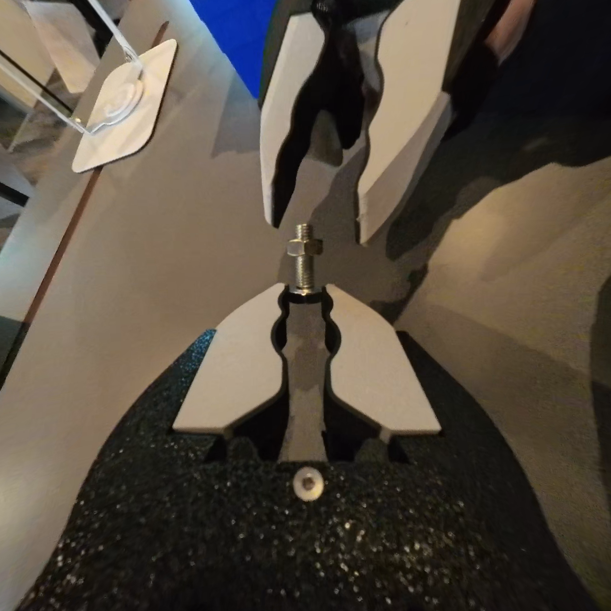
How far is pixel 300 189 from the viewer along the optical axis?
9.18 inches

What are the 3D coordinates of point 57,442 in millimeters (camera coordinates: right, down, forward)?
(-237, 131, 245)

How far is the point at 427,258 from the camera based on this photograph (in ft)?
0.58

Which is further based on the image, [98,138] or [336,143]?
[98,138]

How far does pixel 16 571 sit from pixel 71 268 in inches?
11.72

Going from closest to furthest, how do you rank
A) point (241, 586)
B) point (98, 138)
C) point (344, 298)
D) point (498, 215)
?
1. point (241, 586)
2. point (344, 298)
3. point (498, 215)
4. point (98, 138)

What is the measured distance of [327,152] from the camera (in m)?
0.15

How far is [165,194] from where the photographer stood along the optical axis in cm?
30.1

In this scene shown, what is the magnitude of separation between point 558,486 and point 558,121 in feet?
0.72

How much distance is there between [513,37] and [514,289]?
0.407 ft

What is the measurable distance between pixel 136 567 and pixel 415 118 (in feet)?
0.44

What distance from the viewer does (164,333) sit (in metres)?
0.24

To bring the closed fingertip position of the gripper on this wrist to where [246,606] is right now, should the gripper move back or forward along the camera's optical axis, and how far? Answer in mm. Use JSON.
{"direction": "back", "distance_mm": 107}

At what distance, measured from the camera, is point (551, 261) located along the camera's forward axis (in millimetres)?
150

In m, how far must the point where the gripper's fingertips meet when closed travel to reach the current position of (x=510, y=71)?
0.22

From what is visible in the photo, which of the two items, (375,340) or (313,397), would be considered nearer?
(375,340)

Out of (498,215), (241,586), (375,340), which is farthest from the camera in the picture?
(498,215)

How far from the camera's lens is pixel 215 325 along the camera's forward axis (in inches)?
8.74

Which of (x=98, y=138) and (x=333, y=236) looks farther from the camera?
(x=98, y=138)

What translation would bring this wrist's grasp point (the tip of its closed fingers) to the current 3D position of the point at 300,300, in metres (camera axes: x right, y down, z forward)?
(-0.003, 0.007, -0.018)

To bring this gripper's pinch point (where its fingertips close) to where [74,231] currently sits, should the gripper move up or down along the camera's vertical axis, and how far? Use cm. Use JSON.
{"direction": "up", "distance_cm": 9.1}

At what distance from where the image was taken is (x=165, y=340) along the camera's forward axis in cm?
23.6

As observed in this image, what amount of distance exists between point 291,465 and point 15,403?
1.315 ft

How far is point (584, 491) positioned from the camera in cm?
11.9

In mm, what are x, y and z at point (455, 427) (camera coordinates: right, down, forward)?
(37, 30, 64)

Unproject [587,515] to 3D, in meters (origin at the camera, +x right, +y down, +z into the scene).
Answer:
(0.128, 0.096, 0.117)

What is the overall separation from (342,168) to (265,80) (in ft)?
0.36
